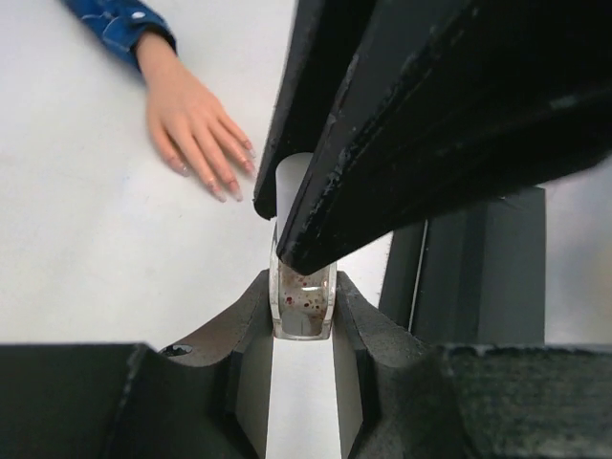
more remote of pixel x=252, y=367 and pixel x=573, y=291 - Pixel x=573, y=291
depth to pixel x=500, y=211 - 428 mm
Distance (pixel x=343, y=151, pixel x=500, y=211) - 418 mm
pixel x=189, y=404 depth estimate - 50 mm
pixel x=435, y=271 observed depth - 395 mm
Euclidean distance pixel x=368, y=194 to pixel x=573, y=291 - 425 mm
3D dist pixel x=435, y=271 to pixel x=189, y=404 - 376 mm
